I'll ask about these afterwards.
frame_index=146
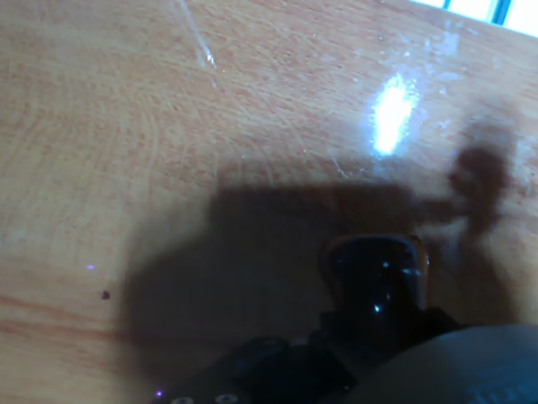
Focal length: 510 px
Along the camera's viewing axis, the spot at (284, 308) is 25.0 centimetres out.
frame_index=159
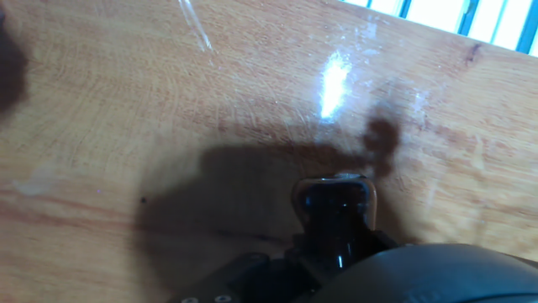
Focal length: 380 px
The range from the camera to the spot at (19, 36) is 27.2 centimetres.
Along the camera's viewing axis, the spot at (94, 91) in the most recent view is 27.5 centimetres out.
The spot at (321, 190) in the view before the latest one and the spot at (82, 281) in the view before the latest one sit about 12.7 centimetres from each other.
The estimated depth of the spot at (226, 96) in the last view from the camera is 27.3 centimetres.
